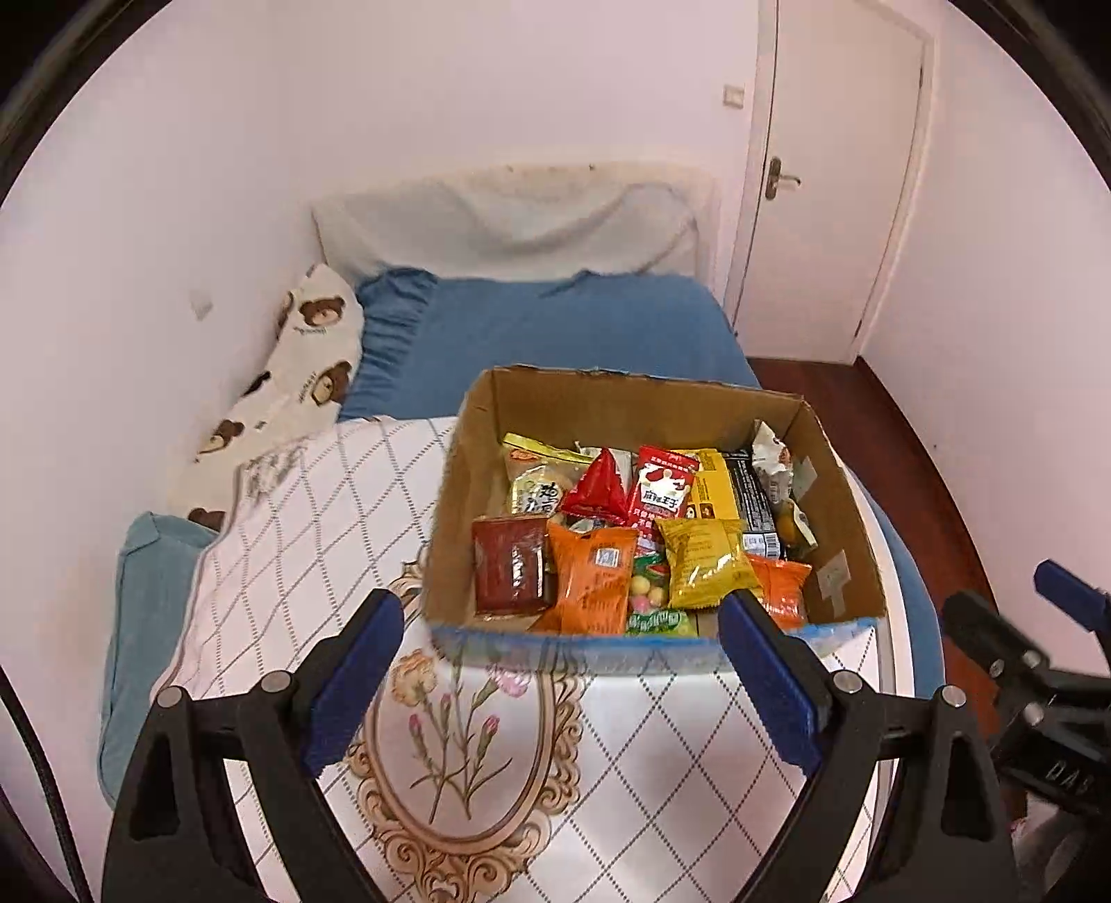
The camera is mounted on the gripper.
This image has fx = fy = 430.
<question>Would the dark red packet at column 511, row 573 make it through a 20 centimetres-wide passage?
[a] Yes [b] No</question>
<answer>a</answer>
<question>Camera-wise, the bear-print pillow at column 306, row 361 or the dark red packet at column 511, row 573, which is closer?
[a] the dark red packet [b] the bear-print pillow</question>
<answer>a</answer>
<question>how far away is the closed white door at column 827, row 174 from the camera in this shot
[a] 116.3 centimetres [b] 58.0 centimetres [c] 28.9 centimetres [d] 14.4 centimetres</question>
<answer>a</answer>
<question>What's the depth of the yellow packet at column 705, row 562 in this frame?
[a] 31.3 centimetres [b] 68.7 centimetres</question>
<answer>a</answer>
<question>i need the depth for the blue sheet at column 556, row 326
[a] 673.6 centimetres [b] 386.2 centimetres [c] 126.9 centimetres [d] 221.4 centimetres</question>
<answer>c</answer>
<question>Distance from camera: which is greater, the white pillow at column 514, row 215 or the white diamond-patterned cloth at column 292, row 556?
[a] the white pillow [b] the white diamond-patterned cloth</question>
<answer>a</answer>
